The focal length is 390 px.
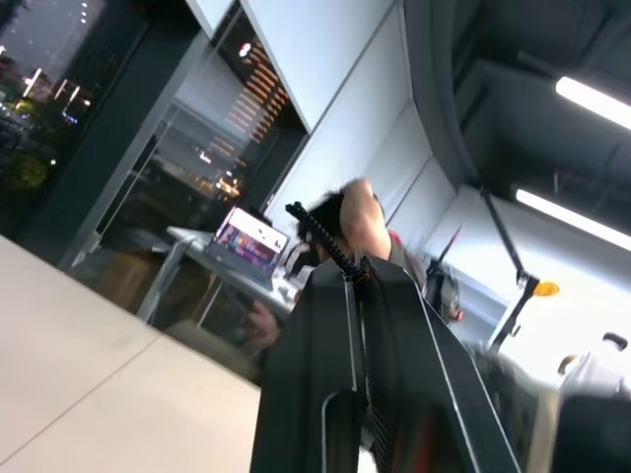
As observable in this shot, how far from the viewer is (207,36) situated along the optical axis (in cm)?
129.6

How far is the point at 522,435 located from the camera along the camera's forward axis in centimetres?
13.8

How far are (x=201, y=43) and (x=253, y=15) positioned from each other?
12.76 inches

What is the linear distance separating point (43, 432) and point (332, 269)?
0.367m

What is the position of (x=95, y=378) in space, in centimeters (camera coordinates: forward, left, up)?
(42.6, 24.3, -15.6)

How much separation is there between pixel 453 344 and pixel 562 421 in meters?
0.107

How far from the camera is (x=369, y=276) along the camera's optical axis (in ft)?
0.265

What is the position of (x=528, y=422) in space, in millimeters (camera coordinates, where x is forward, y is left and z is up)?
(141, -78, -68)

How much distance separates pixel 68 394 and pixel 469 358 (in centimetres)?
43.7

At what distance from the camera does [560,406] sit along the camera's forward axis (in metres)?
0.143

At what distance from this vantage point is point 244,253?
158.9 cm

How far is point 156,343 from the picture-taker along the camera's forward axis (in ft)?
1.925

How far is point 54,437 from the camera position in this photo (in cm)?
32.6

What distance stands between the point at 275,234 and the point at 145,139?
24.47 inches

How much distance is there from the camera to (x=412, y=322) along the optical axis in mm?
69

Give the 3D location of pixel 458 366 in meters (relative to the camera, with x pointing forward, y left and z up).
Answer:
(0.063, -0.024, -0.021)

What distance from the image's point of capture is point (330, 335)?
0.068 metres
